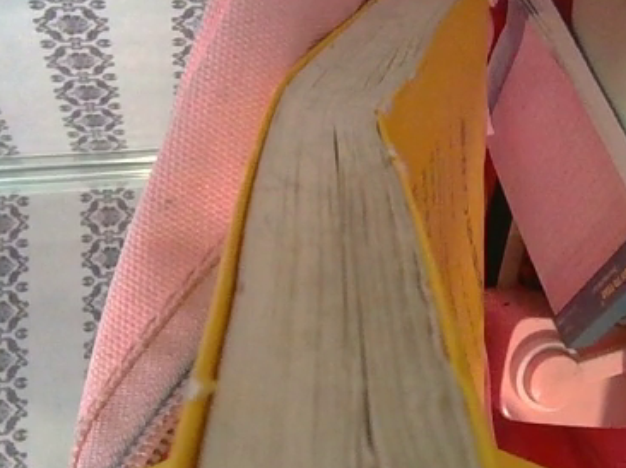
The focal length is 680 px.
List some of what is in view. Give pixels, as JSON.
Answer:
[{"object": "pink-covered book", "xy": [578, 180]}]

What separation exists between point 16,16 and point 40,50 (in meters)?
0.054

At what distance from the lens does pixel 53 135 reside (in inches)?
33.95

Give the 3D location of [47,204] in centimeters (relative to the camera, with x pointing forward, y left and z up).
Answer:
(90.6, 35.3, 4.0)

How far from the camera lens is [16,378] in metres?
0.822

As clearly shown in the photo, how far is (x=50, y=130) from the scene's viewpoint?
84.9 centimetres

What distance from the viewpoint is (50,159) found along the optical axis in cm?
90.6

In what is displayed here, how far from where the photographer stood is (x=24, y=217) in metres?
0.895

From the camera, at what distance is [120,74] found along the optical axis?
2.517ft

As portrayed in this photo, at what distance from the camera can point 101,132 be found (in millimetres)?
870

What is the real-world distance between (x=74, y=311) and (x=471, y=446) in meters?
0.869

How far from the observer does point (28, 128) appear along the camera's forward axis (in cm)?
83.8

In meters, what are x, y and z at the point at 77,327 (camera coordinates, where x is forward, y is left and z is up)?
(0.857, 0.293, -0.116)
